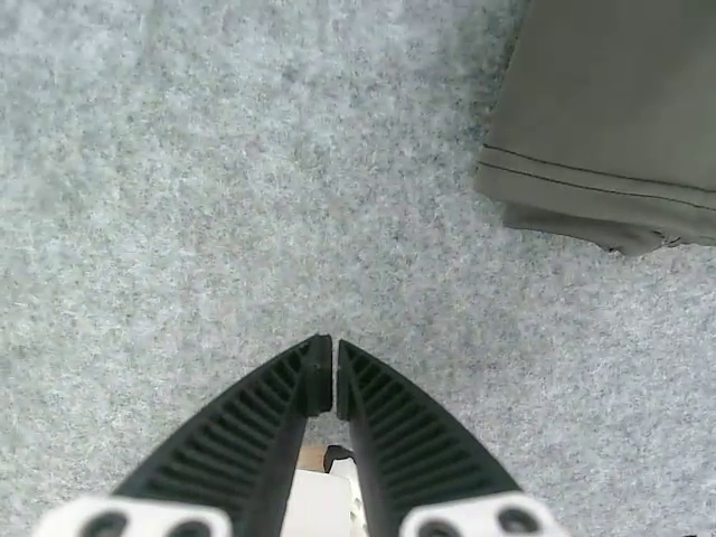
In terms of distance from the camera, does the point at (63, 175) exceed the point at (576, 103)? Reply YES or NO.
YES.
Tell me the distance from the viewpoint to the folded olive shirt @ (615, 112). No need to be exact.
It's about 8 in away.
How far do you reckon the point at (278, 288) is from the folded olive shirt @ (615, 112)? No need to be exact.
It comes to 6 in.
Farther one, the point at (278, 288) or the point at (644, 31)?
The point at (278, 288) is more distant.
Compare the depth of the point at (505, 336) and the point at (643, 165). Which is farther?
The point at (505, 336), I'd say.
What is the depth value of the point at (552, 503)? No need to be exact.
11 in.
